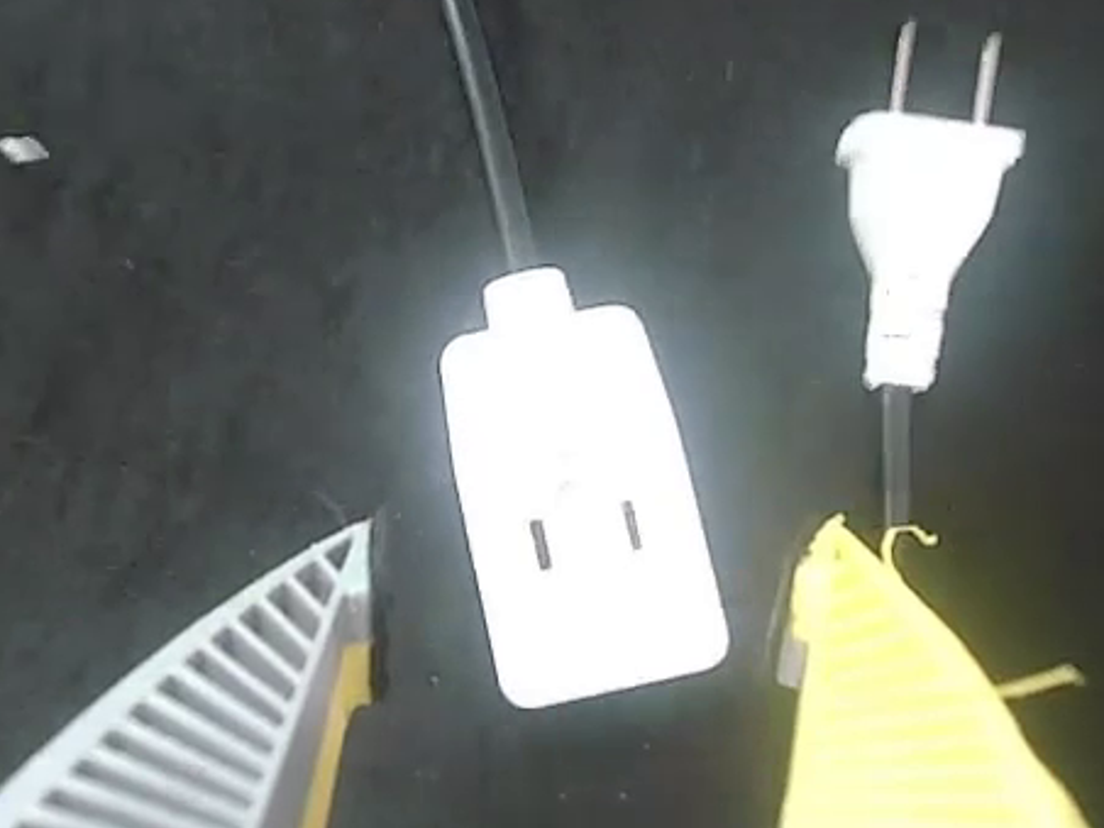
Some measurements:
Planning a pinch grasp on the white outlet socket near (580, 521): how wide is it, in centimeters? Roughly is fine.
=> 3
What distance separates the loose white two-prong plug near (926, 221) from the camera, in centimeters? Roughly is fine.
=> 16
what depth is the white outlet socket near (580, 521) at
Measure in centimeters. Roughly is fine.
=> 14
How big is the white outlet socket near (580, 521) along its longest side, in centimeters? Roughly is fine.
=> 6
